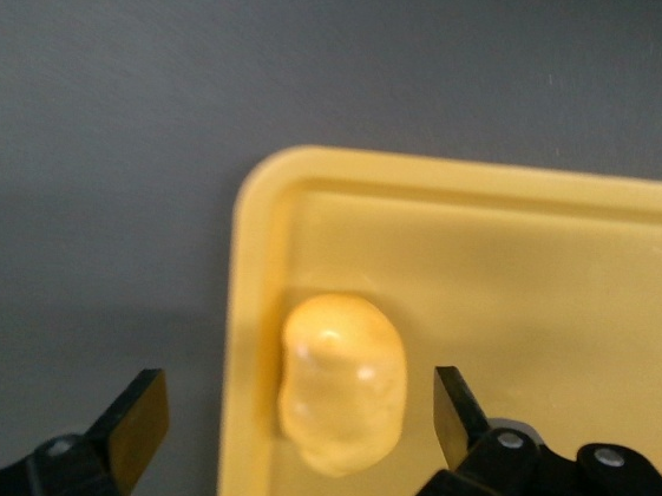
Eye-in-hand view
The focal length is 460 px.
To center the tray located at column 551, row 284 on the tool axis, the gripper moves 12.8 cm right and 2.4 cm up.
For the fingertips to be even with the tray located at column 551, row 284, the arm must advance 8.0 cm.
